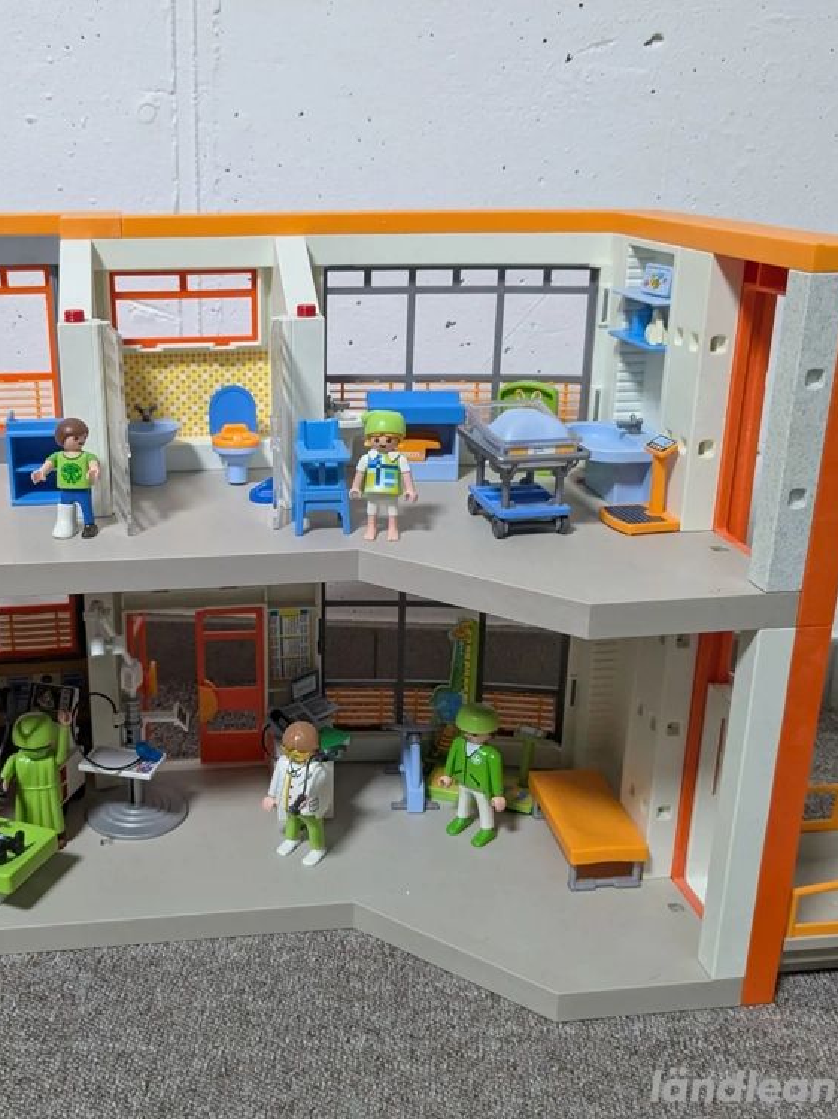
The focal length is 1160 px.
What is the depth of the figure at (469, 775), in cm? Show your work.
Endpoints: (464, 704), (479, 847)
Actual size ≈ 7.3 cm
Apparent size = √((479 − 464)² + (847 − 704)²) = 144 px
Distance = focal length × actual size ÷ apparent size = 1160 × 7.3 ÷ 144 = 58.8 cm
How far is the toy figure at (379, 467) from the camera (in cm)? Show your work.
Endpoints: (370, 410), (392, 542)
Actual size ≈ 5.8 cm
Apparent size = √((392 − 370)² + (542 − 410)²) = 134 px
Distance = focal length × actual size ÷ apparent size = 1160 × 5.8 ÷ 134 = 50.2 cm
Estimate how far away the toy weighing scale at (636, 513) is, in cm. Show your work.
Endpoints: (658, 434), (657, 533)
Actual size ≈ 4.6 cm
Apparent size = √((658 − 657)² + (533 − 434)²) = 99 px
Distance = focal length × actual size ÷ apparent size = 1160 × 4.6 ÷ 99 = 53.9 cm
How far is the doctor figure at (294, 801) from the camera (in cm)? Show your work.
Endpoints: (308, 721), (287, 855)
Actual size ≈ 6.7 cm
Apparent size = √((308 − 287)² + (855 − 721)²) = 136 px
Distance = focal length × actual size ÷ apparent size = 1160 × 6.7 ÷ 136 = 57.1 cm
